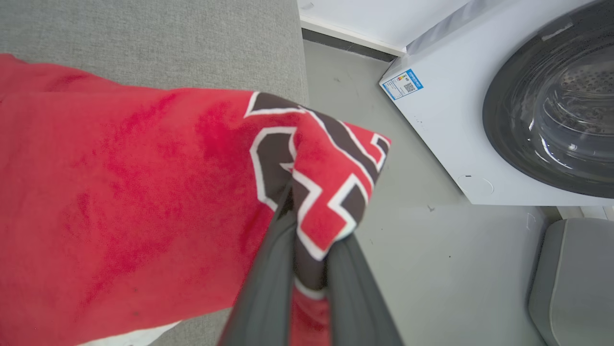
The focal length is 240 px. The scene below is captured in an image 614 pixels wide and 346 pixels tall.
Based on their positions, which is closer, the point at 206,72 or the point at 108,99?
the point at 108,99

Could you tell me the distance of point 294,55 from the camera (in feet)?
0.751

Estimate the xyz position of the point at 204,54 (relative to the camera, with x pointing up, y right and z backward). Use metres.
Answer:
(0.089, -0.078, -0.180)

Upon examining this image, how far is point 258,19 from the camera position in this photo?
0.213m

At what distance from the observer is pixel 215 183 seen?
0.139 meters

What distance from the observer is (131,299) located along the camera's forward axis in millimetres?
121

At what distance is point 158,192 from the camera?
0.129 m

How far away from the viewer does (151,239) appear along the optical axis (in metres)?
0.126

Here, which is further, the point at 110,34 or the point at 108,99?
the point at 110,34

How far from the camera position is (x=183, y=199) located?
13.3cm

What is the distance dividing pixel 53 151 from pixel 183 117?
6.3 cm

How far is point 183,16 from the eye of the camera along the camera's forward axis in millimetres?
177

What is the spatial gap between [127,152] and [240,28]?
14.2cm

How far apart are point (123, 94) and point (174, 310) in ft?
0.407

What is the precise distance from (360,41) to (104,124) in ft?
2.547

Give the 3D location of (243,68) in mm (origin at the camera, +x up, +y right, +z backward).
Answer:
(84, -52, -197)

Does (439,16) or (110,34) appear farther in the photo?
(439,16)

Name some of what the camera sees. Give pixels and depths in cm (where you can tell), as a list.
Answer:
- garment [120, 202]: 12.2 cm
- white washing machine [455, 120]: 76.7 cm
- grey floor [432, 269]
